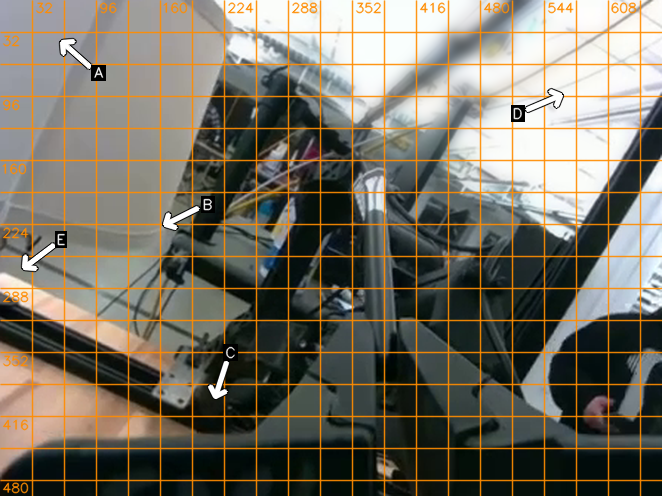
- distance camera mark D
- 403.8 centimetres
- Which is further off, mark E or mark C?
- Mark E
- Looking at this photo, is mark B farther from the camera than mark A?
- Yep
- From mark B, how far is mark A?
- 18.1 centimetres
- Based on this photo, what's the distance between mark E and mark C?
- 244.5 centimetres
